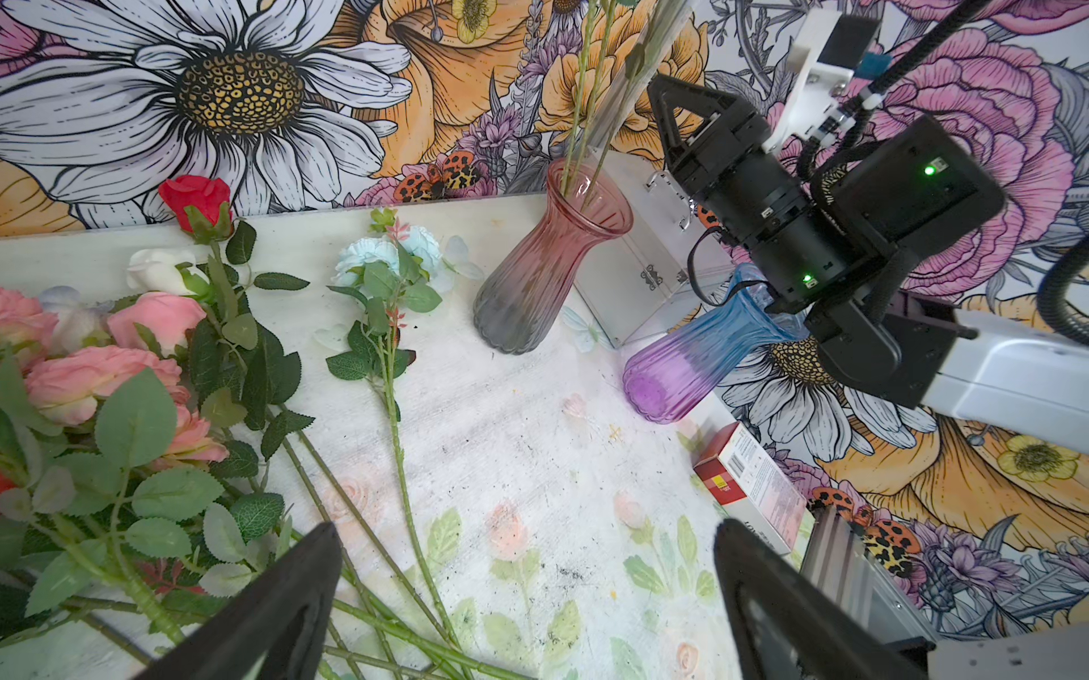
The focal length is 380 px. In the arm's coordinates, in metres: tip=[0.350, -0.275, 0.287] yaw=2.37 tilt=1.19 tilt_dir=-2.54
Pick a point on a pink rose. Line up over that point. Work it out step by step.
Pink rose: pixel (172, 315)
Where the gripper would land: (370, 618)
Gap right in the picture ≈ -0.203 m
Gap up in the picture ≈ 0.180 m
Picture right, in the arm's axes = (cos(yaw), sin(yaw)) = (cos(2.37), sin(2.37)) = (-0.717, 0.697)
Picture up, in the arm's axes = (-sin(yaw), cos(yaw)) = (-0.697, -0.717)
Move = gap right × picture right + gap up × picture up = -0.203 × (-0.717, 0.697) + 0.180 × (-0.697, -0.717) = (0.020, -0.271) m
Target = tip + move = (0.350, -0.275) + (0.020, -0.271) = (0.370, -0.546) m
Length of the move = √(0.020² + (-0.271)²) = 0.272 m
Lined up already (within 0.02 m)? 0.272 ≥ 0.02, so no
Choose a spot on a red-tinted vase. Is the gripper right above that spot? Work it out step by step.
Red-tinted vase: pixel (523, 291)
Where the gripper would land: (370, 618)
Gap right in the picture ≈ 0.084 m
Gap up in the picture ≈ 0.282 m
Picture right, in the arm's axes = (cos(yaw), sin(yaw)) = (cos(2.37), sin(2.37)) = (-0.717, 0.697)
Picture up, in the arm's axes = (-sin(yaw), cos(yaw)) = (-0.697, -0.717)
Move = gap right × picture right + gap up × picture up = 0.084 × (-0.717, 0.697) + 0.282 × (-0.697, -0.717) = (-0.257, -0.144) m
Target = tip + move = (0.350, -0.275) + (-0.257, -0.144) = (0.093, -0.419) m
Length of the move = √((-0.257)² + (-0.144)²) = 0.295 m
Lined up (within 0.02 m)? 0.295 ≥ 0.02, so no
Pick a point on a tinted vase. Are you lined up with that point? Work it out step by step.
Tinted vase: pixel (675, 372)
Where the gripper would land: (370, 618)
Gap right in the picture ≈ 0.311 m
Gap up in the picture ≈ 0.252 m
Picture right, in the arm's axes = (cos(yaw), sin(yaw)) = (cos(2.37), sin(2.37)) = (-0.717, 0.697)
Picture up, in the arm's axes = (-sin(yaw), cos(yaw)) = (-0.697, -0.717)
Move = gap right × picture right + gap up × picture up = 0.311 × (-0.717, 0.697) + 0.252 × (-0.697, -0.717) = (-0.399, 0.036) m
Target = tip + move = (0.350, -0.275) + (-0.399, 0.036) = (-0.049, -0.239) m
Length of the move = √((-0.399)² + 0.036²) = 0.401 m
Lined up (within 0.02 m)? 0.401 ≥ 0.02, so no
